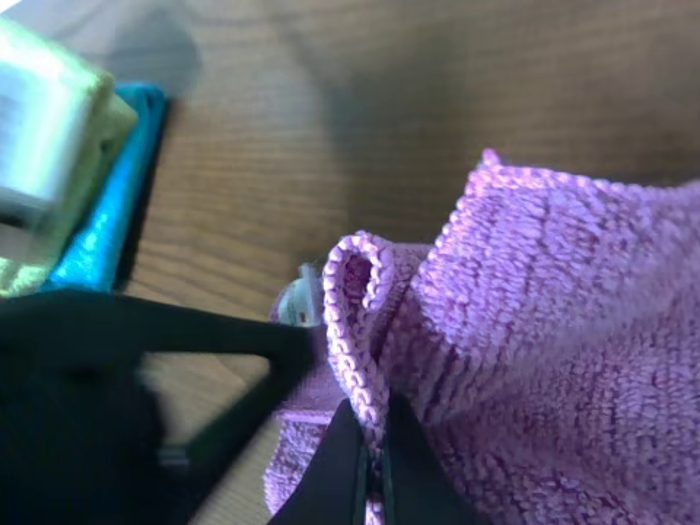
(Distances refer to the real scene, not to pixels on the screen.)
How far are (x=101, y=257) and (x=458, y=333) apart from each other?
254 mm

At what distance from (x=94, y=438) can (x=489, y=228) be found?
0.11m

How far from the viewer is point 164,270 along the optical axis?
29.3cm

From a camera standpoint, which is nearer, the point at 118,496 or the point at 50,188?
the point at 118,496

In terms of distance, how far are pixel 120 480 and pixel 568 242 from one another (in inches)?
4.98

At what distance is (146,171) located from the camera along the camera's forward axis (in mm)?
318

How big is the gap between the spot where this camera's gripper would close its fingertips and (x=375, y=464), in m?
0.02

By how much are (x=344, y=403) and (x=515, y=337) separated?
0.06 metres

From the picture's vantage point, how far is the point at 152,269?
0.987 ft

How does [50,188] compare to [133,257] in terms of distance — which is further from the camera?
[133,257]

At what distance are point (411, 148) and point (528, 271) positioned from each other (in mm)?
92

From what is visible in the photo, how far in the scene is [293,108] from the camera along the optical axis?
25.0 centimetres

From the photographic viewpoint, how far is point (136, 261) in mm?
314

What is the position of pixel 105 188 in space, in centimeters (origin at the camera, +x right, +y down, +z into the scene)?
(-15.6, -4.7, 30.7)

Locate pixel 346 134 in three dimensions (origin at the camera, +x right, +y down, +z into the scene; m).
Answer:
(-0.001, -0.061, 0.225)

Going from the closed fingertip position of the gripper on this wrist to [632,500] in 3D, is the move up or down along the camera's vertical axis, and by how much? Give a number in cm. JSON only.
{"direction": "down", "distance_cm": 2.7}

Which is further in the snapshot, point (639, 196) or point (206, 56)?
point (206, 56)

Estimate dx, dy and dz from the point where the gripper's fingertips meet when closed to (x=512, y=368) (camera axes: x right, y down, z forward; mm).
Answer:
(42, -5, 34)

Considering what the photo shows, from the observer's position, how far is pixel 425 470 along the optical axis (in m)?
0.07

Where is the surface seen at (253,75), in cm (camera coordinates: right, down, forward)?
(-5.6, -10.9, 27.6)

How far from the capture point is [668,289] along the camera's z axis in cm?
12.5

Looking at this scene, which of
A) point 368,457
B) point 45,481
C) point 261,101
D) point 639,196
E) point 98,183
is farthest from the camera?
point 98,183

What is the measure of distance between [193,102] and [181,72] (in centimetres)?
3.3

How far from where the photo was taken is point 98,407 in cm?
10.7

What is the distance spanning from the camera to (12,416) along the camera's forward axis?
0.09 meters

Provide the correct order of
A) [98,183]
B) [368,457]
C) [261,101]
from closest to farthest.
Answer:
[368,457], [261,101], [98,183]

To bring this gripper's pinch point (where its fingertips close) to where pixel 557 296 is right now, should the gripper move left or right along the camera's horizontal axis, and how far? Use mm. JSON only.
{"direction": "right", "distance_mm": 54}
